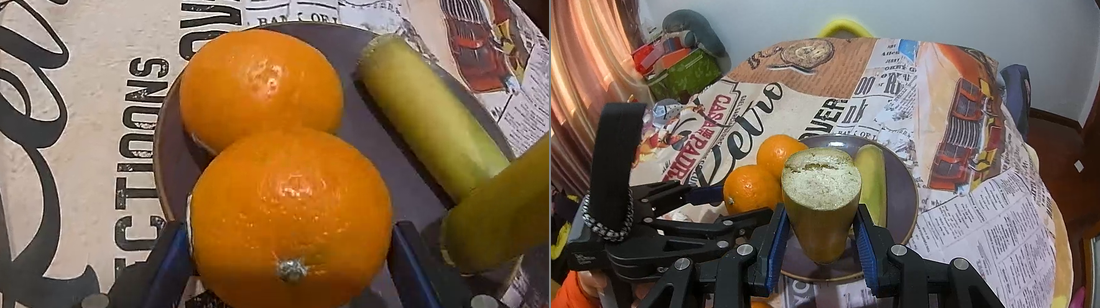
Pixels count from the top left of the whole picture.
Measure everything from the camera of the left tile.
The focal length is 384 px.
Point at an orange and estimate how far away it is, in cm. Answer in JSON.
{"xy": [290, 224], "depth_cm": 9.4}
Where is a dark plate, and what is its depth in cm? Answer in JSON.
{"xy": [374, 127], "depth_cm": 20.3}
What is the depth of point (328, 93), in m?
0.143
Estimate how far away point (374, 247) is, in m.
0.101
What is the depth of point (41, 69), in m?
0.184
